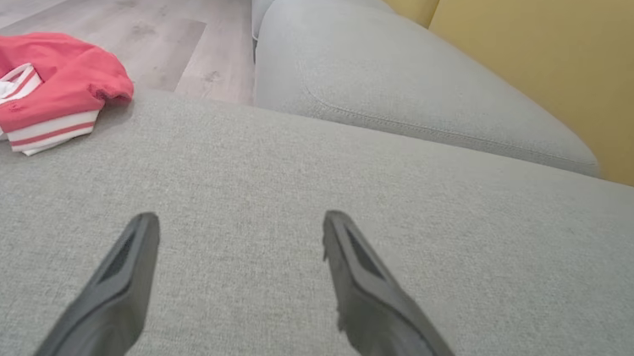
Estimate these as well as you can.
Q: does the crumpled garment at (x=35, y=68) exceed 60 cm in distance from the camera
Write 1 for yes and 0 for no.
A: 0
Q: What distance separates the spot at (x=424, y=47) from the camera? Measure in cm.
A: The spot at (x=424, y=47) sits about 107.2 cm away.
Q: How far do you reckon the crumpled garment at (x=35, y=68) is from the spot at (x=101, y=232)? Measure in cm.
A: It's about 20.8 cm.
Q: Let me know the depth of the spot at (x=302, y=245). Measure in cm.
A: 26.2 cm.
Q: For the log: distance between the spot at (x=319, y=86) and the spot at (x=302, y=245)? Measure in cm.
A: 48.0 cm or so.
